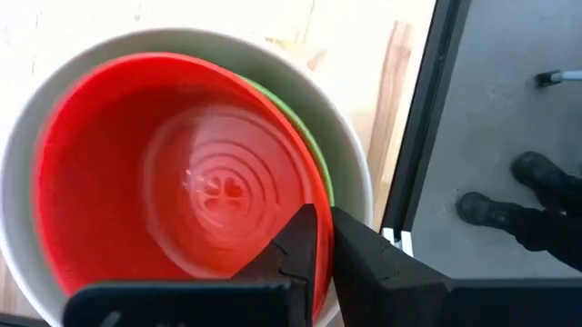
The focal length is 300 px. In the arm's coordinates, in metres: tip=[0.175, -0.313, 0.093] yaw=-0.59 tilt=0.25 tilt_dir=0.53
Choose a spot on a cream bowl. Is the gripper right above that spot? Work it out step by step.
Cream bowl: pixel (350, 144)
Spot straight below the gripper: (295, 179)
Gap right in the picture ≈ 0.015 m
Gap up in the picture ≈ 0.026 m
Picture right, in the arm's axes = (cos(yaw), sin(yaw)) = (cos(-0.59), sin(-0.59)) = (0.831, -0.556)
Picture up, in the arm's axes = (-sin(yaw), cos(yaw)) = (0.556, 0.831)
Move = gap right * picture right + gap up * picture up = 0.015 * (0.831, -0.556) + 0.026 * (0.556, 0.831) = (0.027, 0.013) m
Target = tip + move = (0.175, -0.313) + (0.027, 0.013) = (0.202, -0.300) m
Distance to move = sqrt(0.027^2 + 0.013^2) = 0.030 m
Lined up (within 0.02 m)? 0.030 >= 0.02, so no
